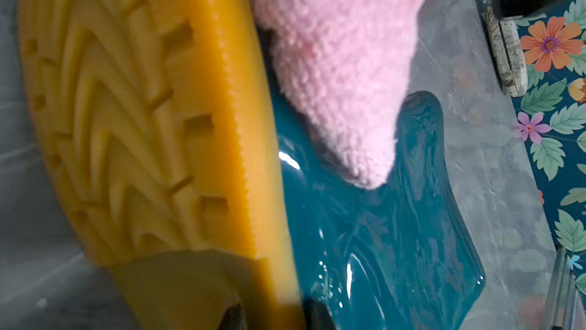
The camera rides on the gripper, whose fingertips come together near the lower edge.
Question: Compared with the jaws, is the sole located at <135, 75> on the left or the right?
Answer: left

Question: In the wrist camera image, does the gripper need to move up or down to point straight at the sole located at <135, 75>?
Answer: up

